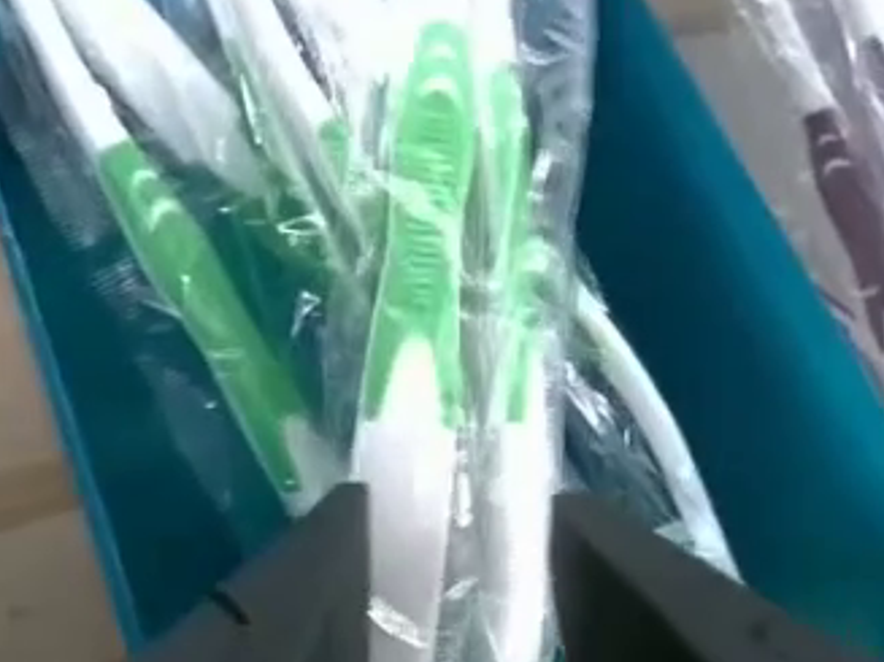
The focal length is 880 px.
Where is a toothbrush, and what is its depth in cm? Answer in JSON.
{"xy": [409, 398], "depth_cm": 12.3}
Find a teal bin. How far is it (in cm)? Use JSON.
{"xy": [847, 549], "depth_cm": 15.0}
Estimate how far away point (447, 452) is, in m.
0.12
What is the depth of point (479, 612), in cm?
12.1
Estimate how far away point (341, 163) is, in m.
0.13
